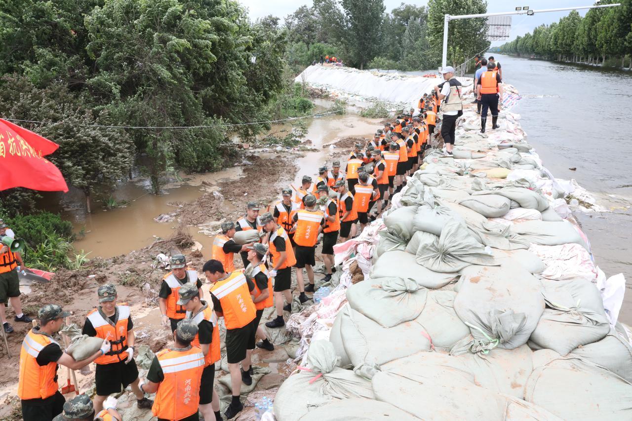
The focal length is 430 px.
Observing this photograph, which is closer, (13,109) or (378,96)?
(13,109)

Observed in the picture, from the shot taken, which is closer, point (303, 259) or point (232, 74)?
point (303, 259)

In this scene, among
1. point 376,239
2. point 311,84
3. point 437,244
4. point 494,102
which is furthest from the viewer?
point 311,84

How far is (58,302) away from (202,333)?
3.70 m

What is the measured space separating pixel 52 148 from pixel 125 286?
7.55 ft

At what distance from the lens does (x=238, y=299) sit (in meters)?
3.72

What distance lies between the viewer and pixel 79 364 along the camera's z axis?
3229mm

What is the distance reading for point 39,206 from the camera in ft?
30.7

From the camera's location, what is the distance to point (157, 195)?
10688mm

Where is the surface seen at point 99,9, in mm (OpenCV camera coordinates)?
(-4796, -4472, 9531)

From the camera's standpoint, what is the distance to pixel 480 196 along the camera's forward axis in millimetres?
5184

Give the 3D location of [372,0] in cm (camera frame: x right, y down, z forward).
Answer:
(492, -1848, 3772)

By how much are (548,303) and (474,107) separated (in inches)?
441

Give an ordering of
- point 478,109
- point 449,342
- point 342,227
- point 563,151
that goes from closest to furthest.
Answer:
point 449,342
point 342,227
point 478,109
point 563,151

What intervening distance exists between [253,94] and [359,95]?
51.1ft

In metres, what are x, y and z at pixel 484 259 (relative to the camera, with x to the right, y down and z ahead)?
(1.49, 0.44, 3.81)

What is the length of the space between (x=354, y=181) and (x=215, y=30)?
5789 mm

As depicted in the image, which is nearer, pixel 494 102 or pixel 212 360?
pixel 212 360

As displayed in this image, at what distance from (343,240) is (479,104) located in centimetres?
638

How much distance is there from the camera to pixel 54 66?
30.8 ft

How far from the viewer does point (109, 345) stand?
136 inches

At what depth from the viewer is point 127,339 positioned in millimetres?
3672

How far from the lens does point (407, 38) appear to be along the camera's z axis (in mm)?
45312
